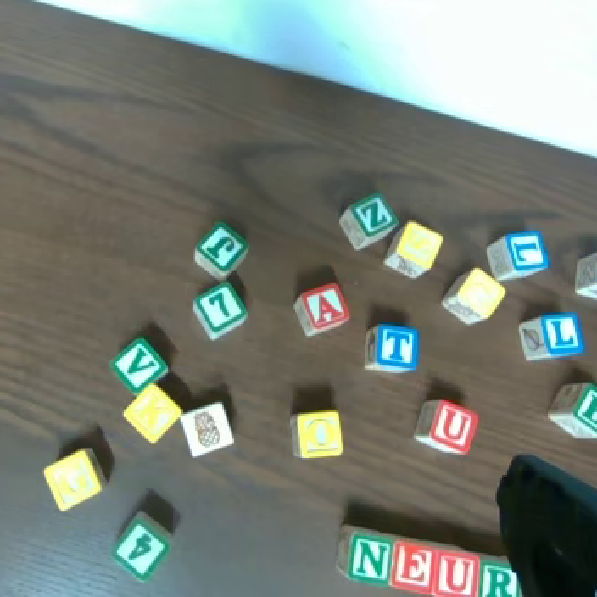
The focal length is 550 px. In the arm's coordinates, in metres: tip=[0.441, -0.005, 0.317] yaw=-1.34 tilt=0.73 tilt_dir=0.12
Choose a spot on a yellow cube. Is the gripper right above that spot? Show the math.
Yellow cube: pixel (151, 412)
Going straight down, the gripper lands at: (183, 454)
Offset right in the image ≈ -0.023 m
Offset up in the image ≈ 0.028 m
Image right, in the arm's axes = (cos(yaw), sin(yaw)) = (cos(-1.34), sin(-1.34)) = (0.229, -0.973)
Image up, in the arm's axes = (-sin(yaw), cos(yaw)) = (0.973, 0.229)
Move = offset right × image right + offset up × image up = -0.023 × (0.229, -0.973) + 0.028 × (0.973, 0.229) = (0.022, 0.029) m
New position = tip + move = (0.441, -0.005) + (0.022, 0.029) = (0.463, 0.024) m
Distance to move = √(0.022² + 0.029²) = 0.036 m
Lined up (within 0.02 m)? 0.036 ≥ 0.02, so no
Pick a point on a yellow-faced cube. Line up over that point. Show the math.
Yellow-faced cube: pixel (314, 426)
Going straight down, the gripper lands at: (183, 454)
Offset right in the image ≈ 0.091 m
Offset up in the image ≈ 0.020 m
Image right, in the arm's axes = (cos(yaw), sin(yaw)) = (cos(-1.34), sin(-1.34)) = (0.229, -0.973)
Image up, in the arm's axes = (-sin(yaw), cos(yaw)) = (0.973, 0.229)
Move = offset right × image right + offset up × image up = 0.091 × (0.229, -0.973) + 0.020 × (0.973, 0.229) = (0.040, -0.084) m
New position = tip + move = (0.441, -0.005) + (0.040, -0.084) = (0.481, -0.089) m
Distance to move = √(0.040² + (-0.084)²) = 0.093 m
Lined up already (within 0.02 m)? 0.093 ≥ 0.02, so no
